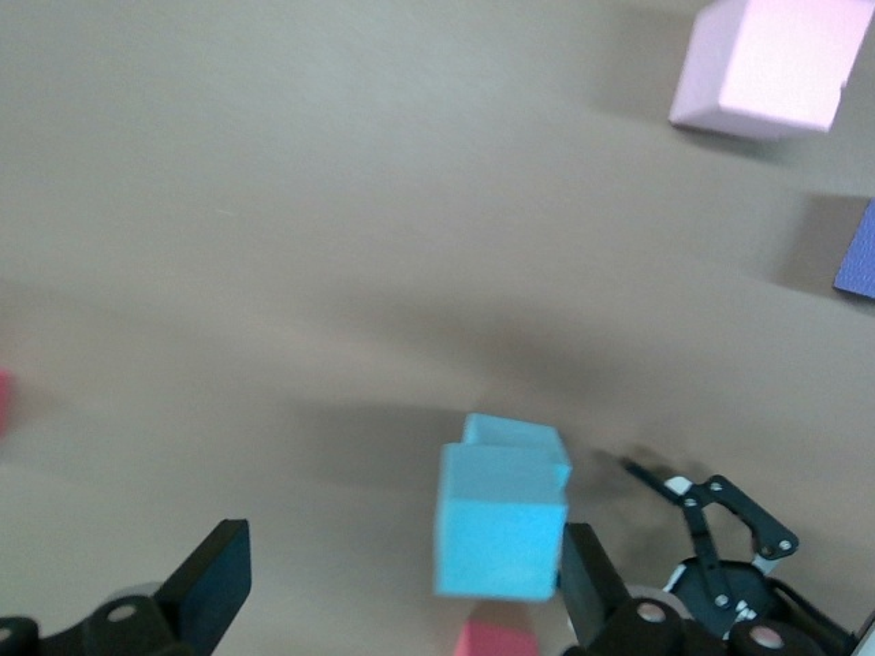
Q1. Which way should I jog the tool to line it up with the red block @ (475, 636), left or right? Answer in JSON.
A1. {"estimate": "right"}

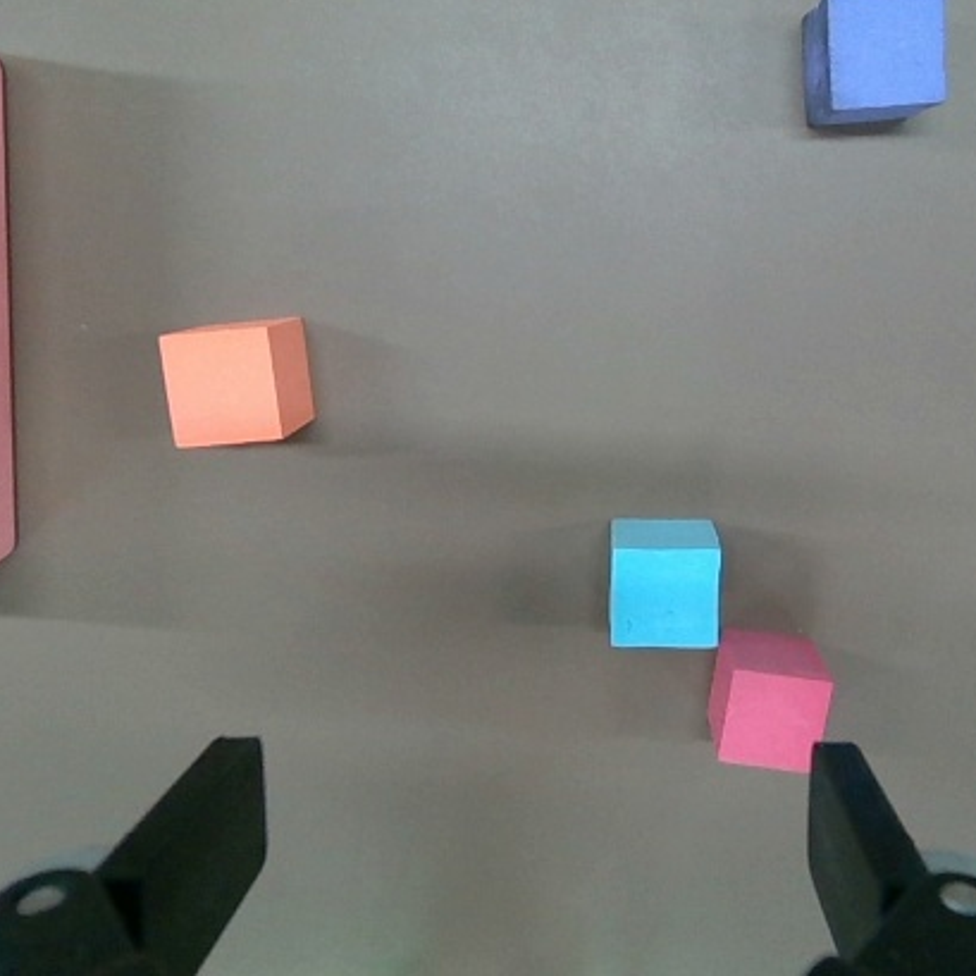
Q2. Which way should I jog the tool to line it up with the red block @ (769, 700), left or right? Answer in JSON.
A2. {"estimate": "right"}

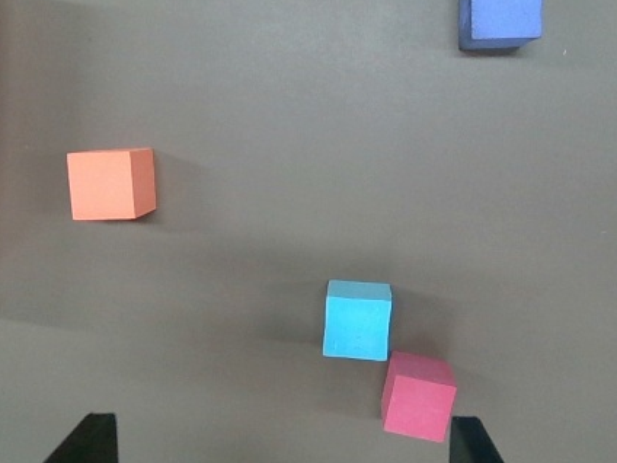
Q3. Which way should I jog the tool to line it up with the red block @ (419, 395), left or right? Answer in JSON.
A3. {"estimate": "right"}

